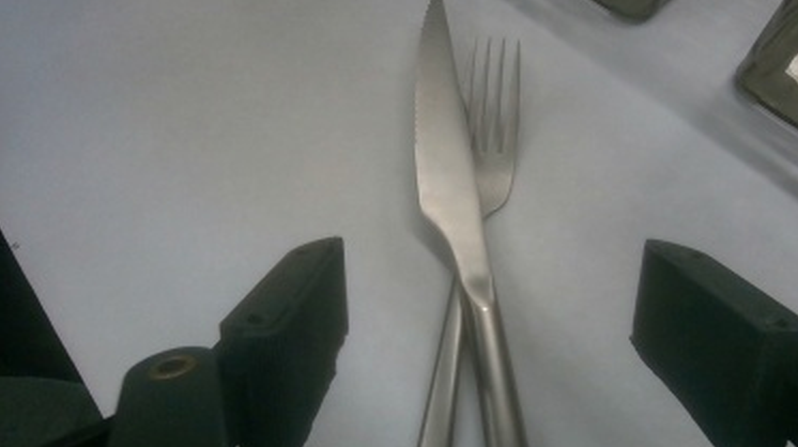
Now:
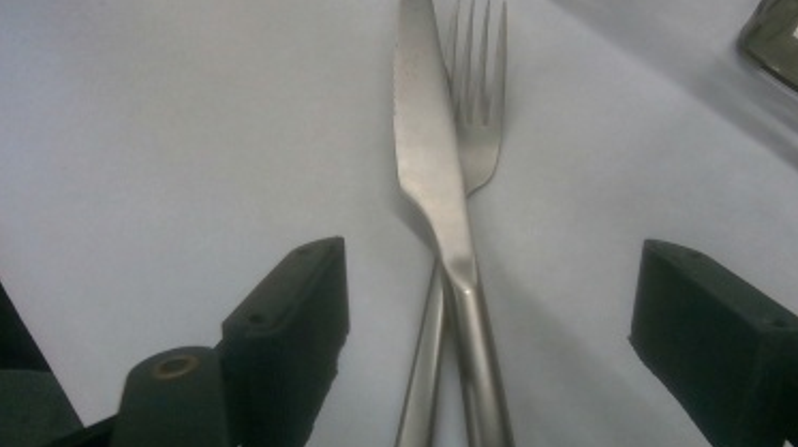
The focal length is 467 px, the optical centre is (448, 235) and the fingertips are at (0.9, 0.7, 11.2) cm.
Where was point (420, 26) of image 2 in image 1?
[439, 61]
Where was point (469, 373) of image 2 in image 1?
[486, 386]
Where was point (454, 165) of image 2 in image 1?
[471, 190]
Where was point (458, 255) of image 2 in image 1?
[476, 274]
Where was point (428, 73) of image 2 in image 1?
[447, 105]
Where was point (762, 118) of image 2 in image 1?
[760, 149]
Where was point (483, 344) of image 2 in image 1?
[499, 358]
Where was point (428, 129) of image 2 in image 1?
[447, 156]
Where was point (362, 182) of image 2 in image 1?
[382, 205]
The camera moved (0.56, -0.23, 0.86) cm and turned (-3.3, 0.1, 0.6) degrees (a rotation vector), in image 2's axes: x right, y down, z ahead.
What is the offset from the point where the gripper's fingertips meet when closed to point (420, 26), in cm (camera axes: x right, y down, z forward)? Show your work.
Same point in image 1: (439, 61)
Lens distortion: small
Without the rotation = (439, 61) rotated by (3.3, -0.1, -0.6) degrees = (436, 30)
Shift in x = 436 - 420 = 16 px
Pixels from centre = 436 - 448 = -12 px
Depth = (focal length * move right - pixels from centre * move ahead) / shift = (467 * 0.56 - (-12) * 0.86) / 16 = (261.52 - (-10.32)) / 16 = 271.84 / 16 = 17.0 cm
Right of the camera = (x - centre x) * depth / focal length = (420 - 448) * 17.0 / 467 = -1.0 cm
Down from the camera = (y - centre y) * depth / focal length = (26 - 235) * 17.0 / 467 = -7.6 cm
From the fingertips = (right, down, depth) - fingertips = (-1.0, -7.6, 17.0) - (0.9, 0.7, 11.2) = (-1.9, -8.3, 5.8) cm
Between the fingers? no
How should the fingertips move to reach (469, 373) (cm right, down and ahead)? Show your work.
Same point in image 1: (486, 386)
Lens distortion: small
Without the rotation = (486, 386) rotated by (3.3, -0.1, -0.6) degrees = (486, 356)
Shift in x = 486 - 469 = 17 px
Pixels from centre = 486 - 448 = 38 px
Depth = (focal length * move right - pixels from centre * move ahead) / shift = (467 * 0.56 - 38 * 0.86) / 17 = (261.52 - 32.68) / 17 = 228.84 / 17 = 13.5 cm
Right of the camera = (x - centre x) * depth / focal length = (469 - 448) * 13.5 / 467 = 0.6 cm
Down from the camera = (y - centre y) * depth / focal length = (373 - 235) * 13.5 / 467 = 4.0 cm
From the fingertips = (right, down, depth) - fingertips = (0.6, 4.0, 13.5) - (0.9, 0.7, 11.2) = (-0.3, 3.3, 2.3) cm
Between the fingers? no
